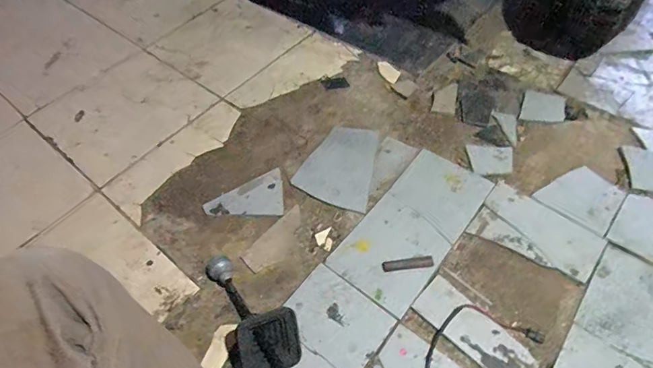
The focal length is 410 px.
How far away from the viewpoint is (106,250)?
0.868 m

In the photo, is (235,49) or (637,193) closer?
(637,193)

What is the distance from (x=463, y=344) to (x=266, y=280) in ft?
1.269

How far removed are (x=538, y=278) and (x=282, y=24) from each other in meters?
0.960

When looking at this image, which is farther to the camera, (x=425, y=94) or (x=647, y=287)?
(x=425, y=94)

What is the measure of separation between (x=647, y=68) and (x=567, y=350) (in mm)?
812

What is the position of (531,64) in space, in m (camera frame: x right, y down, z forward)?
(0.562, -0.328, 1.123)

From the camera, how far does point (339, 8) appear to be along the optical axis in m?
1.383

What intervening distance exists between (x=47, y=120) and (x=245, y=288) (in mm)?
725

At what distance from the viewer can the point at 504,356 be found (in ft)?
2.347

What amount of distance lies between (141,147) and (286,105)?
38.2 cm

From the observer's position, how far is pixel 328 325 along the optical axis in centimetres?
75.7

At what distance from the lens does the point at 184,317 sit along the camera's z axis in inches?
30.85

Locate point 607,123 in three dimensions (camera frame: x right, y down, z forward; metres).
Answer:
(0.676, -0.145, 0.984)

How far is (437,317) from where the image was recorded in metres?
0.757

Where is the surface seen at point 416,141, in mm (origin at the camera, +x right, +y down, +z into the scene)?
(222, -106, 1013)

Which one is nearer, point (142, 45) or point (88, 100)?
point (88, 100)

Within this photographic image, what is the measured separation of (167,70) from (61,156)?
1.269ft

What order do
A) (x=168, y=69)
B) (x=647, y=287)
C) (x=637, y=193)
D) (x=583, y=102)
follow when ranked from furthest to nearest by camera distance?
1. (x=168, y=69)
2. (x=583, y=102)
3. (x=637, y=193)
4. (x=647, y=287)

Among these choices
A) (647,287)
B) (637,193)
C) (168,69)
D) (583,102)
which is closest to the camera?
(647,287)

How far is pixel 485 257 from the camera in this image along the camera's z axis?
2.726 ft

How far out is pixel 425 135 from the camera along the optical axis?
1.019m

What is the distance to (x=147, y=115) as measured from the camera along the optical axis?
1088 mm
